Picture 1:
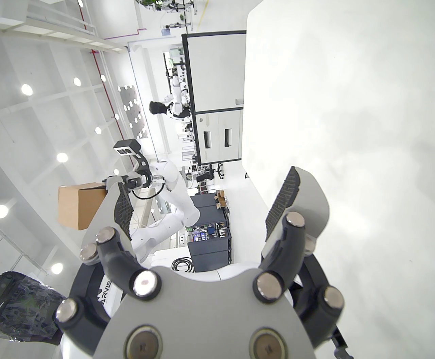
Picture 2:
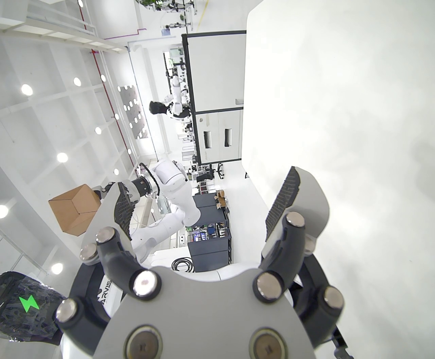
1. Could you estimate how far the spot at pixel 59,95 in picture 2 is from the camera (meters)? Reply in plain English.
The distance between the lens and the spot at pixel 59,95 in picture 2 is 3.45 meters.
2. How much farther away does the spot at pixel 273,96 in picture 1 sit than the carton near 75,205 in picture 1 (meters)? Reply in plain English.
With the carton near 75,205 in picture 1 set to zero depth, the spot at pixel 273,96 in picture 1 sits at 0.13 meters.
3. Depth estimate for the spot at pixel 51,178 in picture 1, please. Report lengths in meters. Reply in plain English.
The spot at pixel 51,178 in picture 1 lies at roughly 3.26 meters from the camera.
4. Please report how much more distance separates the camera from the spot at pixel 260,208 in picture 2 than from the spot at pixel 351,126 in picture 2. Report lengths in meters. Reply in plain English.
Relative to the camera, the spot at pixel 260,208 in picture 2 is deeper than the spot at pixel 351,126 in picture 2 by 2.01 meters.
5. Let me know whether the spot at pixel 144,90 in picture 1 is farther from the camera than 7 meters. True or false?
False.
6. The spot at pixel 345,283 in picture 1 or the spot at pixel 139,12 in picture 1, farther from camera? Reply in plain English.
Between the spot at pixel 345,283 in picture 1 and the spot at pixel 139,12 in picture 1, the more distant from the lens is the spot at pixel 139,12 in picture 1.
